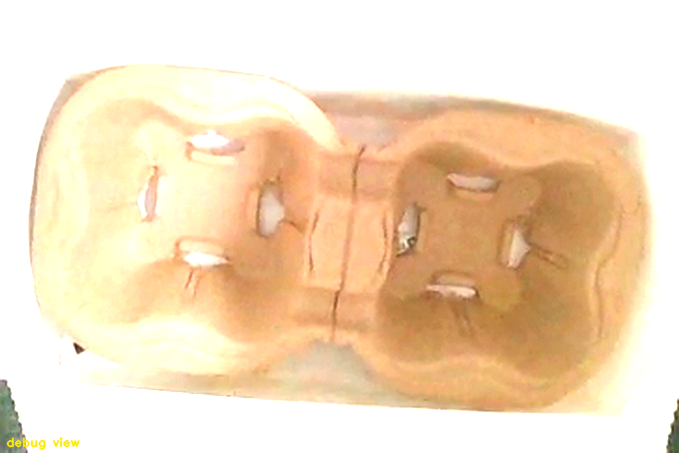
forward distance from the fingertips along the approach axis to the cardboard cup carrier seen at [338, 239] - 14.9 cm
